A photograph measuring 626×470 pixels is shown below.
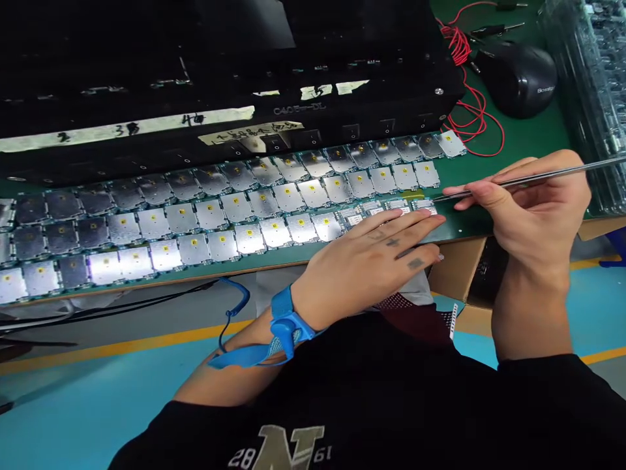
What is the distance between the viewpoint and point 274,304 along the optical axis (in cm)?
18.7

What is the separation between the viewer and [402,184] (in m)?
0.18

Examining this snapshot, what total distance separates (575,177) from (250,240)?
0.25 metres

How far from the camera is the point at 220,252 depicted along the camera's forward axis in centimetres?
21.2

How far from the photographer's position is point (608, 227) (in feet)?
1.23

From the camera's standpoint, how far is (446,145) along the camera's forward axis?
173mm

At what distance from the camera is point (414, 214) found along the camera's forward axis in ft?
0.54

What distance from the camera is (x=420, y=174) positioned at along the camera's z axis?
6.98 inches

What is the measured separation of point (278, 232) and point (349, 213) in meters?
0.07

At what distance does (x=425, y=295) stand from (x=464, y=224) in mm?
243

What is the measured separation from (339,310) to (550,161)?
0.657ft

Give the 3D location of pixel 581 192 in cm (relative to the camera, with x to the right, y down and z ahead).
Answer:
(16.9, -3.8, 8.3)

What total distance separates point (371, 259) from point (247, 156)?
0.551 feet

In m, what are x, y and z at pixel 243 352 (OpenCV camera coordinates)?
(-0.052, 0.126, 0.195)

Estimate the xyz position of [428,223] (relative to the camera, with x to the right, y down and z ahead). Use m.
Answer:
(0.097, -0.013, 0.155)

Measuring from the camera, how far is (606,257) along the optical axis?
619 mm

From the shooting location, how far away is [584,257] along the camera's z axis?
0.65m
